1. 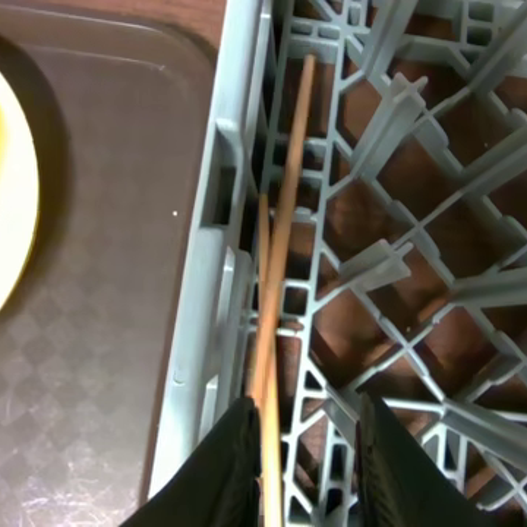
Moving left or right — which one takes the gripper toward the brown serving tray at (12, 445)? left
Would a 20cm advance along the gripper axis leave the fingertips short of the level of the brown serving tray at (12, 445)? No
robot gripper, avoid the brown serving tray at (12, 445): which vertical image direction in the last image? up
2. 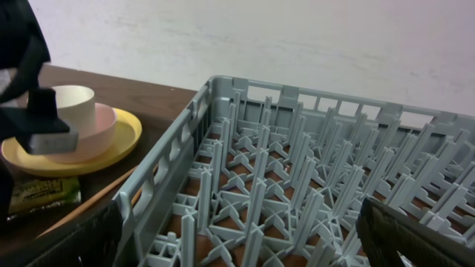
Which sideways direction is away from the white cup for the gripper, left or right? right
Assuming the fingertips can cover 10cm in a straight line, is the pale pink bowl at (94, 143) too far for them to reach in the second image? Yes
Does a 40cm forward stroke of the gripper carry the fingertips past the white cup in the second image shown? Yes
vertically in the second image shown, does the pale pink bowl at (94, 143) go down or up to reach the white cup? up
